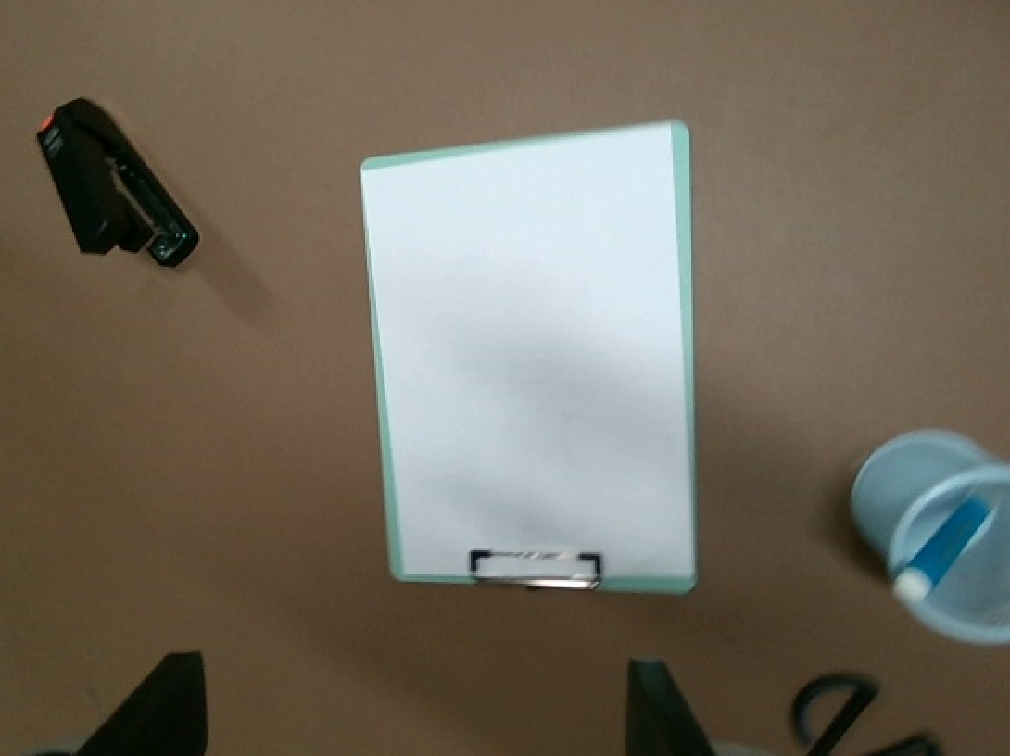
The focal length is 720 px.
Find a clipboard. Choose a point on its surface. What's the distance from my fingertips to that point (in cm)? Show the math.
Where the fingertips would meet: at (422, 675), depth ~ 16.4 cm
Clipboard: at (529, 262), depth ~ 48.5 cm
Ahead = object depth - fingertip depth = 48.5 - 16.4 = 32.1 cm
Right of the fingertips ~ 5.1 cm
Down from the fingertips ~ -16.3 cm
Distance = sqrt(ahead**2 + right**2 + down**2) = sqrt(32.1**2 + 5.1**2 + (-16.3)**2) = 36.4 cm
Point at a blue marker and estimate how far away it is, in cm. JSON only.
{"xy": [916, 579], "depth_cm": 35.3}
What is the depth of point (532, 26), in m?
0.462
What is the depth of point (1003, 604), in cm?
37.8
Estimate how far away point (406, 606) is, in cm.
55.2
